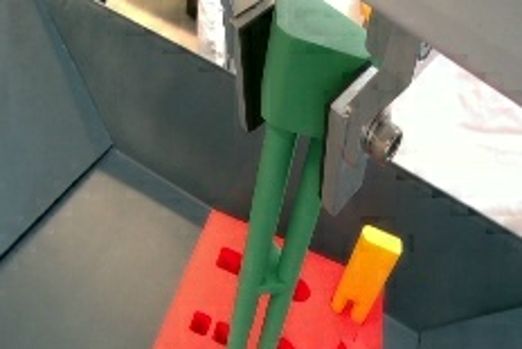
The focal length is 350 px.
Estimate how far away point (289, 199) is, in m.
0.475
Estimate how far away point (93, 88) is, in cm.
51.2
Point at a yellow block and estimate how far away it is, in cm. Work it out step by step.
Pixel: (376, 253)
Endpoints: (351, 302), (386, 233)
Size in pixels = sqrt((386 - 351)^2 + (302 - 233)^2) = 77 px
True size: about 7.8 cm
Distance = focal length * true size / size in pixels = 350 * 7.8 / 77 = 35.5 cm
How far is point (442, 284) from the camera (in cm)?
44.1
